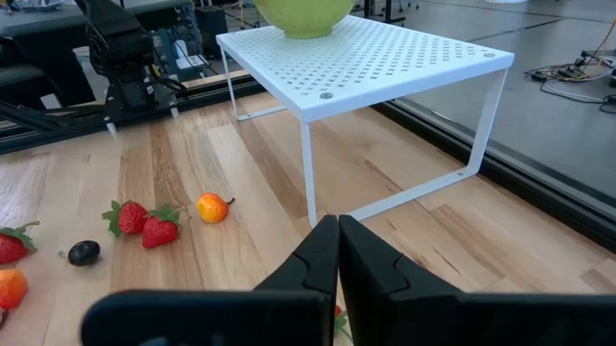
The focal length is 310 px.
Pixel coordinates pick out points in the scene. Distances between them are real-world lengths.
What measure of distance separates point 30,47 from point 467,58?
0.849 metres

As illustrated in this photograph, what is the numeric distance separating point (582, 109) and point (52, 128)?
3.155m

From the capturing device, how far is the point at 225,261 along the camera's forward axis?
0.291m

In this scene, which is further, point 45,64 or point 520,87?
point 520,87

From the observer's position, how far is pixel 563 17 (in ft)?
13.793

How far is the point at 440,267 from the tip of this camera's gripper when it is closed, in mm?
200

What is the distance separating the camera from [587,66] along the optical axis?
297.6 cm

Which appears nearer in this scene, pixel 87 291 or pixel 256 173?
pixel 87 291

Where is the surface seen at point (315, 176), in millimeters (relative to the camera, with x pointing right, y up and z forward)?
(6, -4, 392)

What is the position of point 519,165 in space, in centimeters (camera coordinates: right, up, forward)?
(23.2, 0.8, 34.4)

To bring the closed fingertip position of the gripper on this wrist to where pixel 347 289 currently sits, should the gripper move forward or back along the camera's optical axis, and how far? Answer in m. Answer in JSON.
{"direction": "back", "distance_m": 0.022}

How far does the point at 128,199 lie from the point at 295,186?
0.207 m

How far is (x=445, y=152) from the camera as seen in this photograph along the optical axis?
41.4cm

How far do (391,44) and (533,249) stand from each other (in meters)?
0.250

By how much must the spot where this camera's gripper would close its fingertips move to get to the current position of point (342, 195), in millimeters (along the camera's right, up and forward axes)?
(26, -7, 248)

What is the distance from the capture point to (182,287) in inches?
10.71

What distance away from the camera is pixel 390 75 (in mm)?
270

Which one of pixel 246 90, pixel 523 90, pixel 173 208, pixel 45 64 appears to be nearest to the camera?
pixel 173 208

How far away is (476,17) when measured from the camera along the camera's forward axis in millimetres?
4655

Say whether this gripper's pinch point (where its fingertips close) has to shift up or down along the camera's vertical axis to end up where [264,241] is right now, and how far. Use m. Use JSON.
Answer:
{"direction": "down", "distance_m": 0.049}

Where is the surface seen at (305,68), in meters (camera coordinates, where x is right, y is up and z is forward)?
(-0.004, 0.101, 0.301)

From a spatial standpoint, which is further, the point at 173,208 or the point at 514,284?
the point at 173,208

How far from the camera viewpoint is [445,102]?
2.572 m

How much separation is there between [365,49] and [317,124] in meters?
0.181

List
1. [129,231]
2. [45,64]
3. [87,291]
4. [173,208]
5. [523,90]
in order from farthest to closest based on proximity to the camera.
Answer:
[523,90]
[45,64]
[173,208]
[129,231]
[87,291]

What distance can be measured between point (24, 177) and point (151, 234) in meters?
0.292

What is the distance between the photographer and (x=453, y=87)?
9.194 feet
